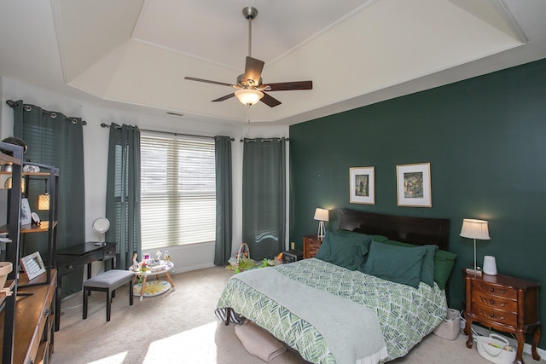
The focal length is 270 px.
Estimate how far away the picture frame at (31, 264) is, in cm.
220.9
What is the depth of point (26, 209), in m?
2.369
